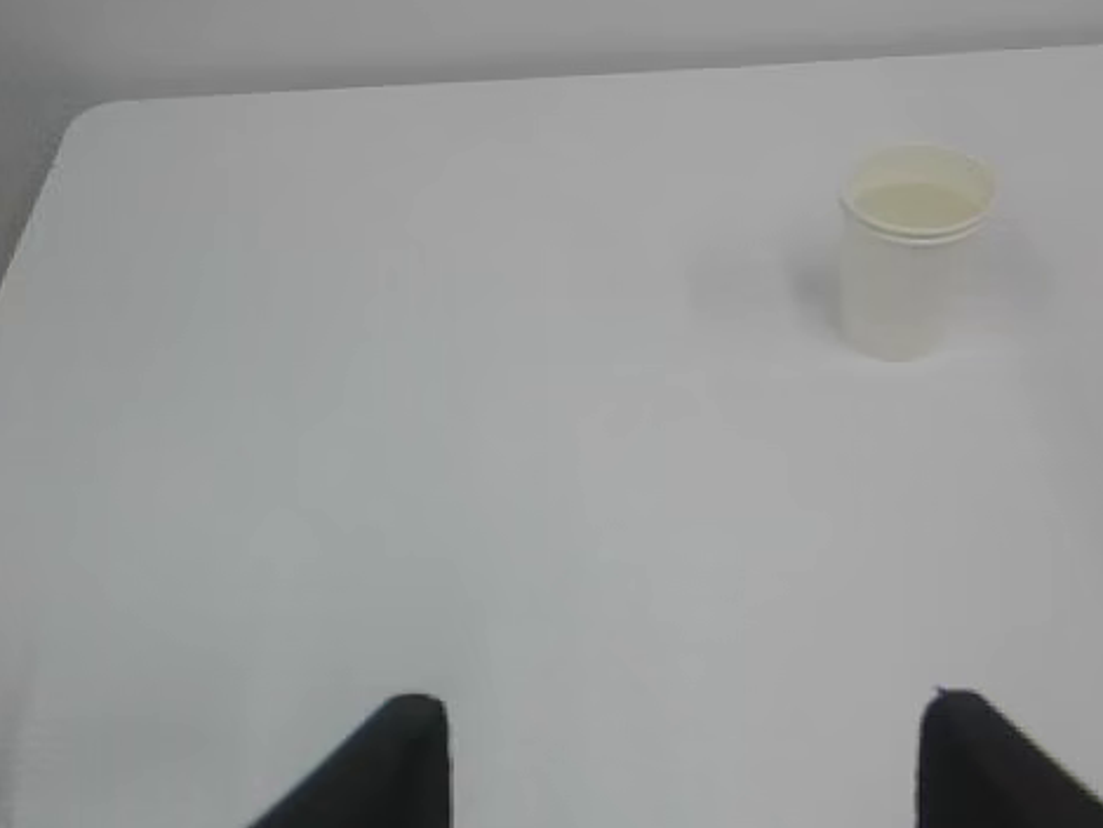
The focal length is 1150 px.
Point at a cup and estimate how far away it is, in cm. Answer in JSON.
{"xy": [913, 196], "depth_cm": 56.5}
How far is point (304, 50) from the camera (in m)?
0.77
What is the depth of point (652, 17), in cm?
77.7
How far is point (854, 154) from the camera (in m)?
0.71
